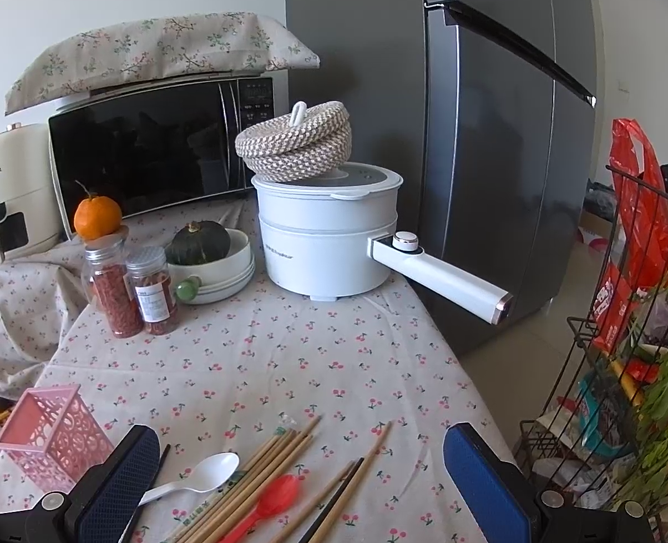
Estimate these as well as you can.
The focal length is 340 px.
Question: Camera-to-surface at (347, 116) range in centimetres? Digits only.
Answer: 45.5

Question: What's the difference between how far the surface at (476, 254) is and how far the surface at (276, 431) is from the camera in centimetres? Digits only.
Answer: 36.8

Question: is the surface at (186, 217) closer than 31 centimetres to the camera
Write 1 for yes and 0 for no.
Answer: 0

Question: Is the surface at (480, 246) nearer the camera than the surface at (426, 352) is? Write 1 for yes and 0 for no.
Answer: 0

